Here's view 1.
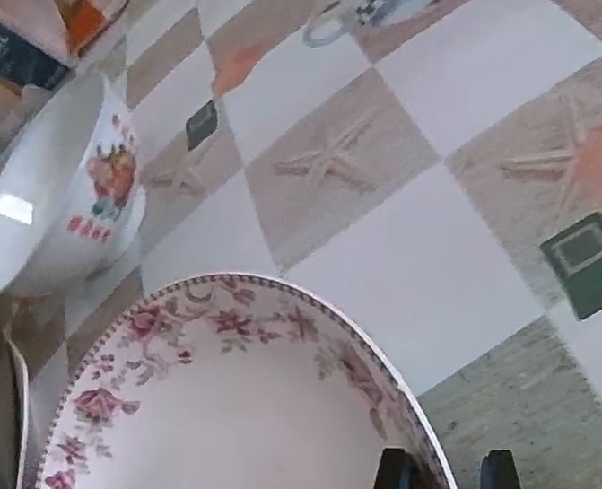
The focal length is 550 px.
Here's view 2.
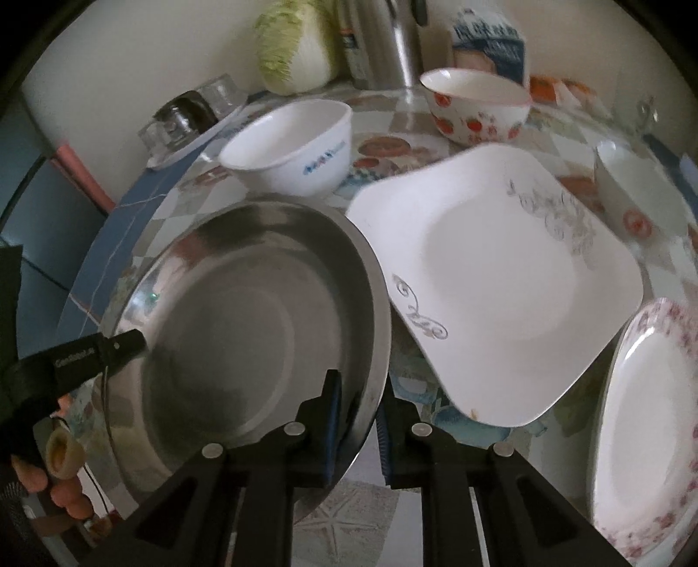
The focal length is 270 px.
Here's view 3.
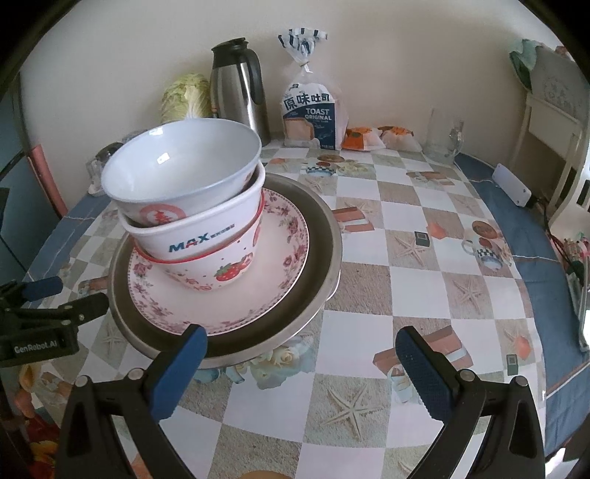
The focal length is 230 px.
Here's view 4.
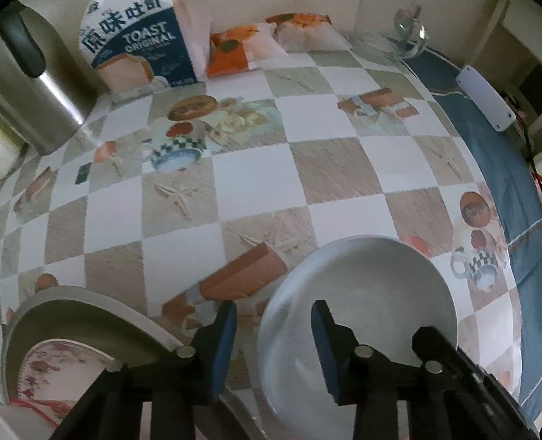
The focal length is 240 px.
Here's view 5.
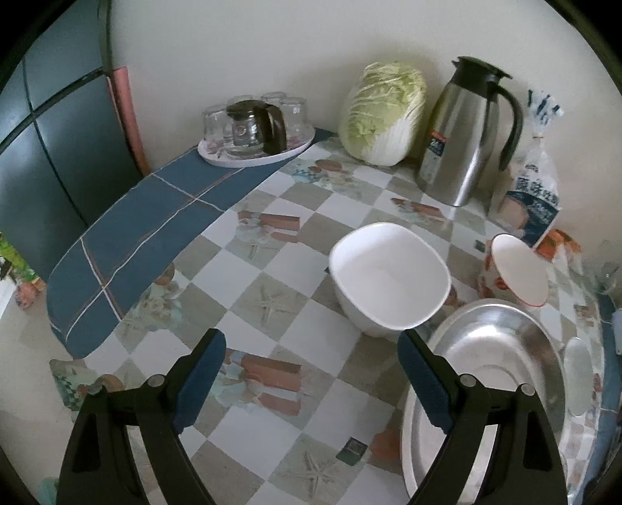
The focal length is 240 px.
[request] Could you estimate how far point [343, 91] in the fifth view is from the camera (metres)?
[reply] 0.441
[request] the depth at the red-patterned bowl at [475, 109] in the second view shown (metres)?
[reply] 0.162
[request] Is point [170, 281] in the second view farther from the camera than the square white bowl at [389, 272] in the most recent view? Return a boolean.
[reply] false
